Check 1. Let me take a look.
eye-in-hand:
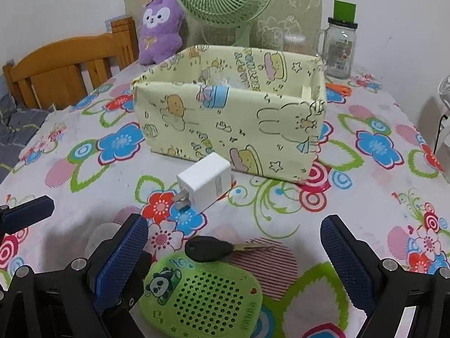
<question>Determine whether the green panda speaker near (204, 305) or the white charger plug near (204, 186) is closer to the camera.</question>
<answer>the green panda speaker</answer>
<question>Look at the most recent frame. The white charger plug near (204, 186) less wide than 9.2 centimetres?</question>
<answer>yes</answer>
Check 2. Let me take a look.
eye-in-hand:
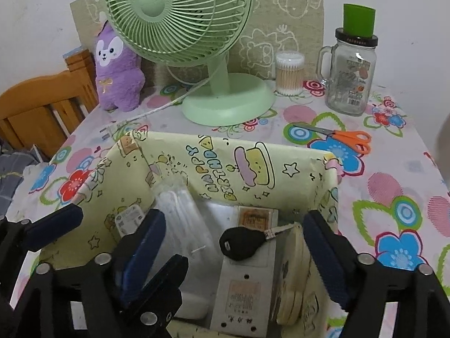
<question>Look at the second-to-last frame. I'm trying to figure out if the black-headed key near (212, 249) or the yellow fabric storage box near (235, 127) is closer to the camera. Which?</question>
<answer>the black-headed key</answer>
